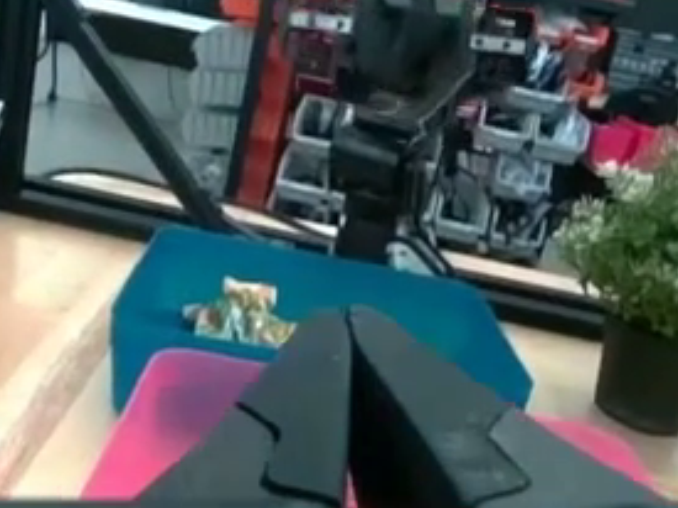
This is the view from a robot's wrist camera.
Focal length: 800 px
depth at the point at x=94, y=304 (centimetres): 60.8
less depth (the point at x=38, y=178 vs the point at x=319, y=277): point at x=319, y=277
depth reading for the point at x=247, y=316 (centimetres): 57.1
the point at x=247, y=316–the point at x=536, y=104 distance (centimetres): 181.9
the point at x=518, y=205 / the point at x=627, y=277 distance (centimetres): 183.4
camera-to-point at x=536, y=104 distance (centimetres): 222.5
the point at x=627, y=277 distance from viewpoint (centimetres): 56.0
